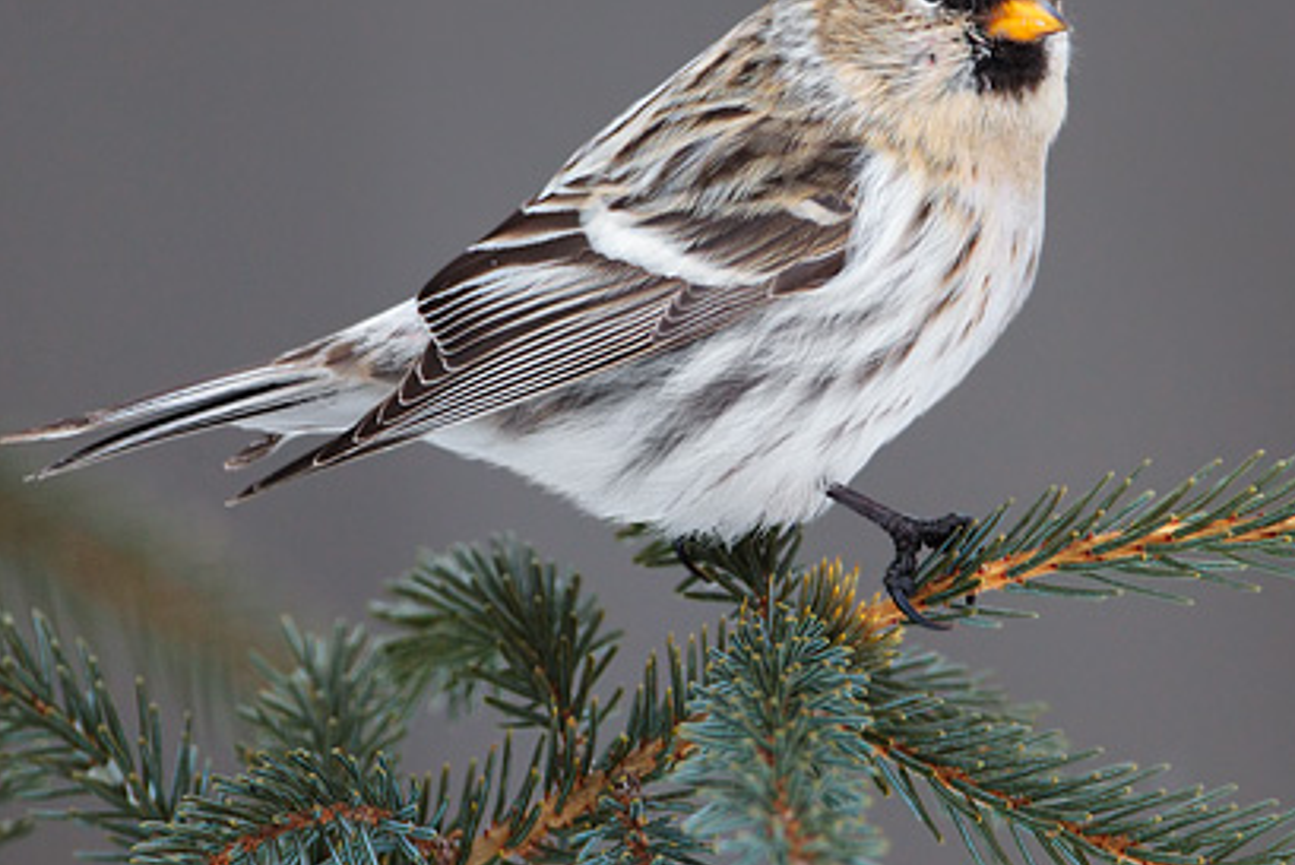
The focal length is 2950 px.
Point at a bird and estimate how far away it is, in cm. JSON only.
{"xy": [723, 258], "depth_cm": 32.3}
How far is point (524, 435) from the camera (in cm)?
32.3
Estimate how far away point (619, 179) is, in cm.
33.7
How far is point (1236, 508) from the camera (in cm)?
27.4
